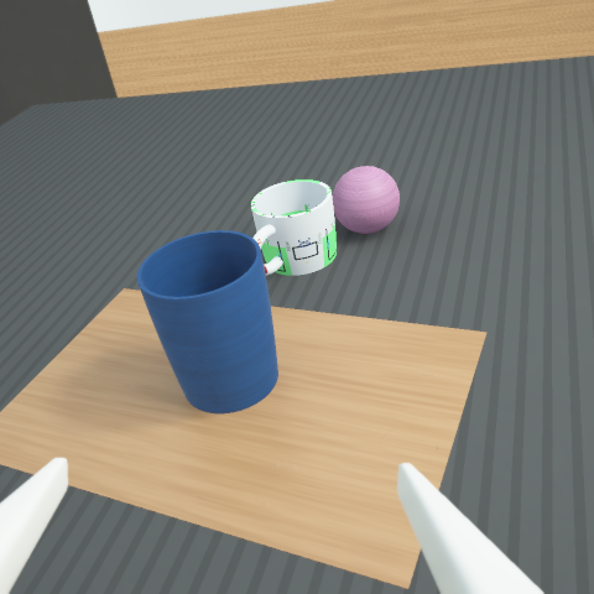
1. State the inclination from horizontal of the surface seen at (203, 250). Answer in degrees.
roughly 89 degrees
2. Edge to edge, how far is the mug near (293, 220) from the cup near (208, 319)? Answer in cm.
roughly 7 centimeters
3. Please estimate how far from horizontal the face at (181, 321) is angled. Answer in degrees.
roughly 88 degrees
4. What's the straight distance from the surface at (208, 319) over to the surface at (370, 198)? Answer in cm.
roughly 25 centimeters
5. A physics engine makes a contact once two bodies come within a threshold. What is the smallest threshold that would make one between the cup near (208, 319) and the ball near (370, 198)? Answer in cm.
roughly 16 centimeters
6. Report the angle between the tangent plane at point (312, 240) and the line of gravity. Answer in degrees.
roughly 2 degrees
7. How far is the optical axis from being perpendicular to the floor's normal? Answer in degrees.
roughly 34 degrees
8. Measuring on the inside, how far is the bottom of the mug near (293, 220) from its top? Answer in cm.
roughly 5 centimeters
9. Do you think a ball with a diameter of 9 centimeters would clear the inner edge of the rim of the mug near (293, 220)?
no
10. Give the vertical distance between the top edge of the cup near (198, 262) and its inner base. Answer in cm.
roughly 10 centimeters
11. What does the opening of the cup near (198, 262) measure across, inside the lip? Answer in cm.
roughly 8 centimeters
